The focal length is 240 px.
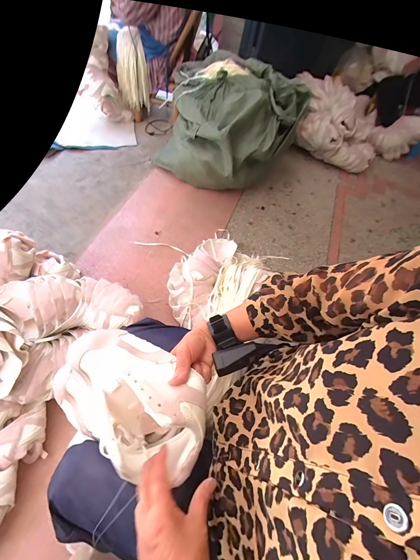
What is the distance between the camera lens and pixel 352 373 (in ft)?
0.635

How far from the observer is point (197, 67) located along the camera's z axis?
1204mm

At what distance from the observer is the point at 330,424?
7.37 inches

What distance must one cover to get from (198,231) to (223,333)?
0.870m

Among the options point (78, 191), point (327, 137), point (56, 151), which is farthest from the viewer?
point (327, 137)

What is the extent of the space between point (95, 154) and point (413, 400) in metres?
1.693

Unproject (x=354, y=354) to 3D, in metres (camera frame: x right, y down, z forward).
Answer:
(0.123, 0.063, 0.204)

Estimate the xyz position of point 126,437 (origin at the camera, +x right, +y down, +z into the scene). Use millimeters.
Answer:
(-135, 254, 386)

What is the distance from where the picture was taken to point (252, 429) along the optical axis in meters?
0.305

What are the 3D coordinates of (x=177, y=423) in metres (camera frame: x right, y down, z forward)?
(-0.038, 0.171, 0.287)

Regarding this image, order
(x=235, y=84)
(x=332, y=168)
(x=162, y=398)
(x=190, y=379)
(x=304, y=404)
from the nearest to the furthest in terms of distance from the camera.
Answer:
1. (x=304, y=404)
2. (x=162, y=398)
3. (x=190, y=379)
4. (x=235, y=84)
5. (x=332, y=168)

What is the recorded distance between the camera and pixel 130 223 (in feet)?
3.738

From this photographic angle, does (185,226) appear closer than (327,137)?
Yes

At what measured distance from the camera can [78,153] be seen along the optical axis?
137.9 centimetres

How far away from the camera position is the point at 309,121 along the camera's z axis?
1635 millimetres

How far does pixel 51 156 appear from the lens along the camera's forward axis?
1338 millimetres

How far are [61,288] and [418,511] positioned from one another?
0.810 m

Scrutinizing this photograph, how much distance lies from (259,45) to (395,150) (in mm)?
1360

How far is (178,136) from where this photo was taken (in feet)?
3.917

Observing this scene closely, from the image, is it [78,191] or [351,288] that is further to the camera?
[78,191]

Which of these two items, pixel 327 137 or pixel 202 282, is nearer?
pixel 202 282

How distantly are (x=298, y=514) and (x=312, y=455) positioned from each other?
0.042m

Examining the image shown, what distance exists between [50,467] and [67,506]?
0.454 meters
